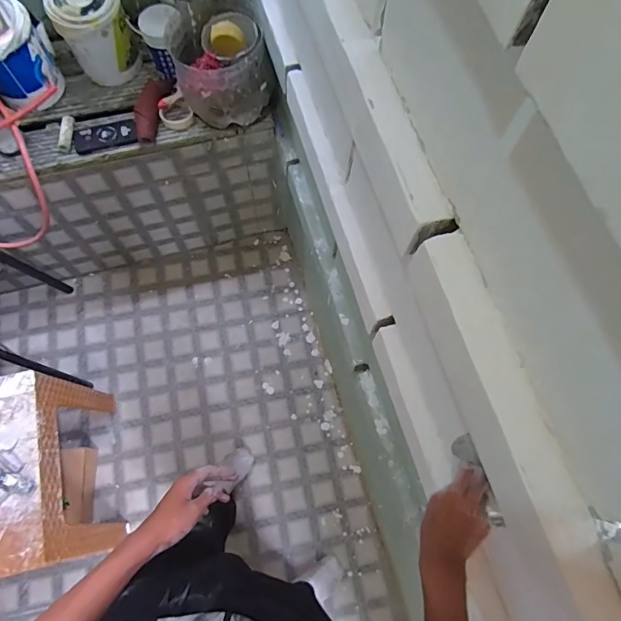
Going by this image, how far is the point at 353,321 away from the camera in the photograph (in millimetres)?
1051

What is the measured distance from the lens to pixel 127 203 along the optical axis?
1344 mm

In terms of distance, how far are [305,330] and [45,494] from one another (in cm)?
92.4

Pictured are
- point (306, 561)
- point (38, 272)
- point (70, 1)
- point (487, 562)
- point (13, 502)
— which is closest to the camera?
point (487, 562)

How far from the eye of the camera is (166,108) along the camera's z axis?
3.929ft

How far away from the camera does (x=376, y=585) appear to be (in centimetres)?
127.8

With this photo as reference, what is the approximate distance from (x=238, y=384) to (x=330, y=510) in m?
0.53

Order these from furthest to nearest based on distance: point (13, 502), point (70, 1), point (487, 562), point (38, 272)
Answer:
1. point (38, 272)
2. point (70, 1)
3. point (13, 502)
4. point (487, 562)

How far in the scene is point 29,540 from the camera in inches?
35.46

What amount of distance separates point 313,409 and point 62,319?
0.97m

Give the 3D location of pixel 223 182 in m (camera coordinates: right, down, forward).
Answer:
(-0.277, -0.403, 1.402)

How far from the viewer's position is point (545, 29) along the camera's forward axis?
0.26 meters

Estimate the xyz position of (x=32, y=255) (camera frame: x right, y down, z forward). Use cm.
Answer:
(-92.6, -17.8, 145.5)

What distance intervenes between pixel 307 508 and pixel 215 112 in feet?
3.92

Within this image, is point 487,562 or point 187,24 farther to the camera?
point 187,24

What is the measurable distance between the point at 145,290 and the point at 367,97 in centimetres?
129.7

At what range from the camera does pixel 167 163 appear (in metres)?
1.27

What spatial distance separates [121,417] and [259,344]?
52.8cm

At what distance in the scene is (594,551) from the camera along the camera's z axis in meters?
0.36

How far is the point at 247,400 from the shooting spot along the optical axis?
58.41 inches

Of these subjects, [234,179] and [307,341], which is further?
[307,341]

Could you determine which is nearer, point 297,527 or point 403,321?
point 403,321

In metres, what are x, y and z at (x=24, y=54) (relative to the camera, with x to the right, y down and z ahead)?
(-0.689, -0.613, 1.089)
